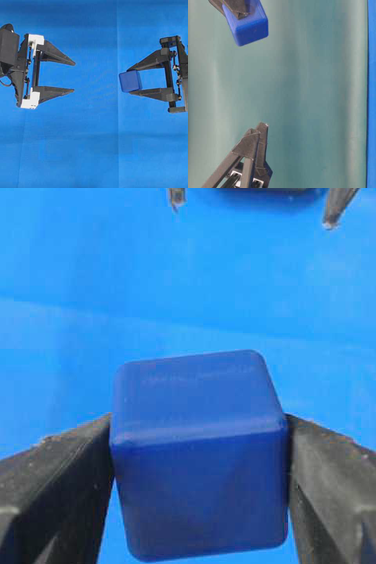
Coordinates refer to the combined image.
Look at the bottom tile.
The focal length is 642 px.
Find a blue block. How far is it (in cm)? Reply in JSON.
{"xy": [198, 457], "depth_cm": 13.2}
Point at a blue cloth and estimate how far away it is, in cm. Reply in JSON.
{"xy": [5, 337], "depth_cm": 51.5}
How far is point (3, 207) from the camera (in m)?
0.602
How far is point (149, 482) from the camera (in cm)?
13.4
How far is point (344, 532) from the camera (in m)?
0.102
